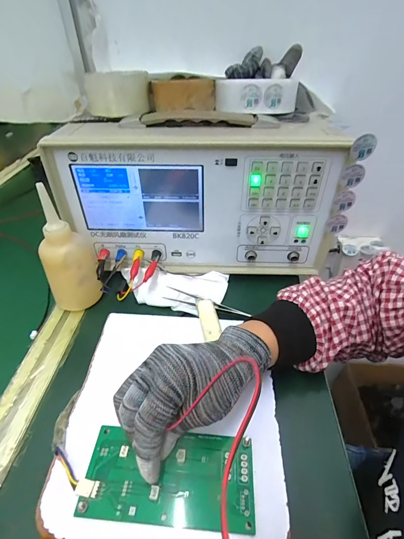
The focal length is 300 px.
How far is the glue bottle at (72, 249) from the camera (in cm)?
37.7
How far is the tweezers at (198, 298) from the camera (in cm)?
39.2
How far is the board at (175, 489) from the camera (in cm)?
24.3
